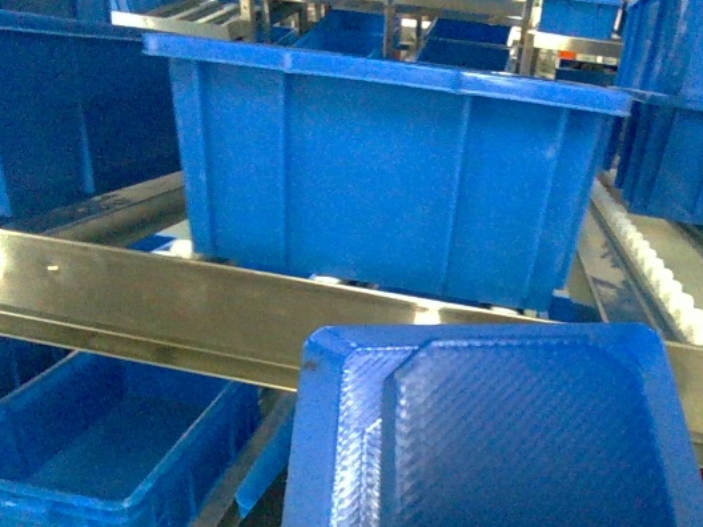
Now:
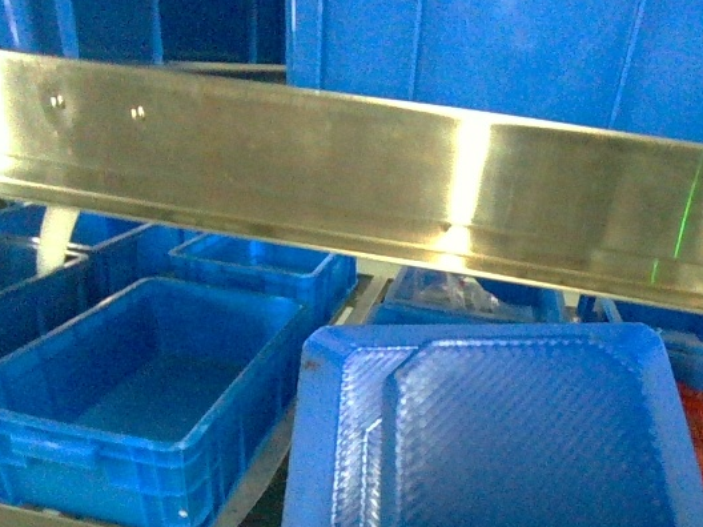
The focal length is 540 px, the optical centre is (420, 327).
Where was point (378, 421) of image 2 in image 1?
moved
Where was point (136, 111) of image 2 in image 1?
[50, 266]
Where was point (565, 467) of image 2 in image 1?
on the gripper
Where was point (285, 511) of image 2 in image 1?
on the gripper
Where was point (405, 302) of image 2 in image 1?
hidden
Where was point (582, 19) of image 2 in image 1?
[413, 194]
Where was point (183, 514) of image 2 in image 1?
out of view
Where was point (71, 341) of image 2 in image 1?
[37, 395]
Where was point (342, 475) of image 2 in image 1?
moved
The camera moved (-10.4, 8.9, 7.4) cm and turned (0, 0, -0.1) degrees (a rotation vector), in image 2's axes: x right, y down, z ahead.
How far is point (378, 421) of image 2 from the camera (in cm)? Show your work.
In image 1: it moved, so can't triangulate
Depth by eye: about 6.5 cm
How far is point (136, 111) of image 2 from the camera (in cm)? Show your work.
In image 1: (50, 266)
Lens distortion: small
Corrected for the turn = (50, 266) rotated by (0, 0, 0.1) degrees = (50, 265)
Disparity in y = 265 - 111 = 154 px
Pixels from centre = 265 - 327 = -62 px
Depth = (focal length * move down - pixels from centre * move ahead) / disparity = (540 * 8.9 - (-62) * 7.4) / 154 = (4806 - (-458.8)) / 154 = 5264.8 / 154 = 34.2 cm
